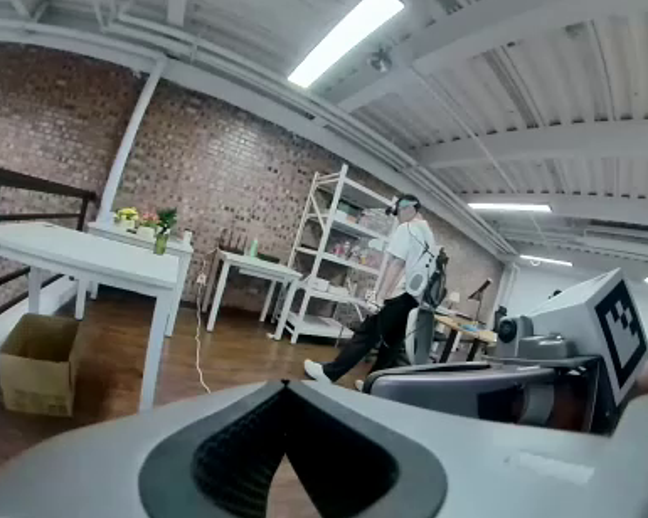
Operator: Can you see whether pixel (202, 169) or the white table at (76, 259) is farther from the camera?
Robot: Pixel (202, 169)
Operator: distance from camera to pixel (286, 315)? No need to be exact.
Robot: 210 cm
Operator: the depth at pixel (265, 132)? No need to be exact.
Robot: 214 cm
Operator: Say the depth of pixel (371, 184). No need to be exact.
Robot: 277 cm
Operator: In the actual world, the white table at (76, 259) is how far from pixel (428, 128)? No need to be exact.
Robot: 279 cm
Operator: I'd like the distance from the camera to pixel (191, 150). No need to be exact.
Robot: 186 cm
